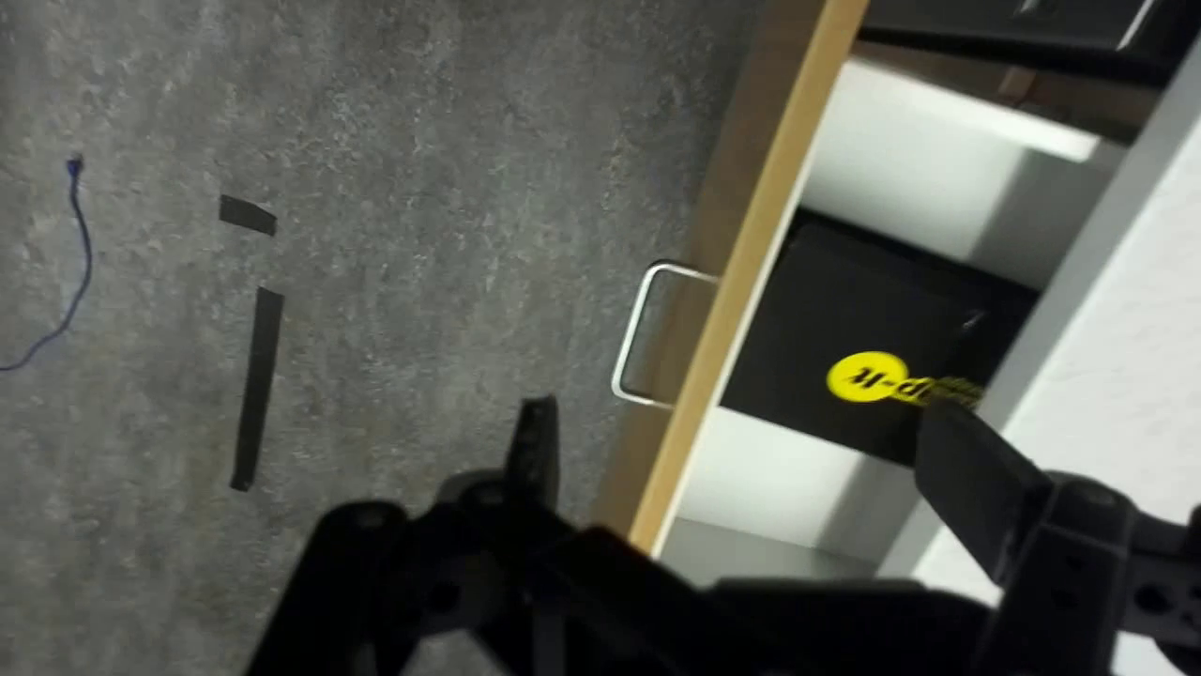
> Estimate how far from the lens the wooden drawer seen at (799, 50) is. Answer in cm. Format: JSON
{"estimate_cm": 33.8}
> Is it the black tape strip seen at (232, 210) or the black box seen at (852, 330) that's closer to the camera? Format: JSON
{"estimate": "black box"}
